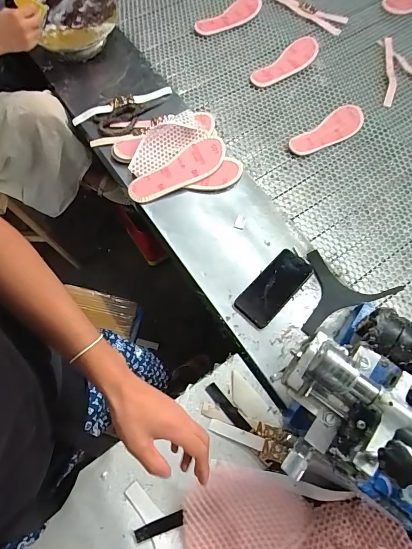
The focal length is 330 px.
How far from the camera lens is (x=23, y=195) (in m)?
0.985

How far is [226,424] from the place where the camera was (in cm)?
57.7

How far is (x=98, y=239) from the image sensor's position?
1.447 metres

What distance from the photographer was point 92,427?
1.695 feet

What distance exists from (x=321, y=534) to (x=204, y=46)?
45.60 inches

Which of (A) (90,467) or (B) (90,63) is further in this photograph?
(B) (90,63)

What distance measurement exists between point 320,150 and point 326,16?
47.9cm

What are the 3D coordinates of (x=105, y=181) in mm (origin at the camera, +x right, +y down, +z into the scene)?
(-340, -317, 1118)

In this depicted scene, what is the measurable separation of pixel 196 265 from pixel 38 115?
0.531m

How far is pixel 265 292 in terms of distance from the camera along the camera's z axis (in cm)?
65.3

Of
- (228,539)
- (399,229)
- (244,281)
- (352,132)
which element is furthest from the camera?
(352,132)

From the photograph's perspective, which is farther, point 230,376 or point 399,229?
point 399,229

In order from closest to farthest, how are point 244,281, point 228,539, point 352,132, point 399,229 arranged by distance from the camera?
point 228,539 < point 244,281 < point 399,229 < point 352,132

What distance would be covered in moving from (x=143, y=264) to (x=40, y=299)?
108.8 cm

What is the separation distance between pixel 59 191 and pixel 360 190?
31.98 inches

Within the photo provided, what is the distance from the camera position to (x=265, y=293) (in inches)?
25.70

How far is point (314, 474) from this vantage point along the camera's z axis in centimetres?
54.0

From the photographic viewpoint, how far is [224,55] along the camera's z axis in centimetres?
91.7

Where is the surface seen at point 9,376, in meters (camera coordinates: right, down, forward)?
(-0.177, 0.092, 0.297)

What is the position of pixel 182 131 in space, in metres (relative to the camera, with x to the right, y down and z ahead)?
(-0.054, -0.329, 0.757)

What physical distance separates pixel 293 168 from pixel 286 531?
721mm

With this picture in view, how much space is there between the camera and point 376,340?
48.0cm

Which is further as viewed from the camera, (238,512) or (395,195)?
(395,195)
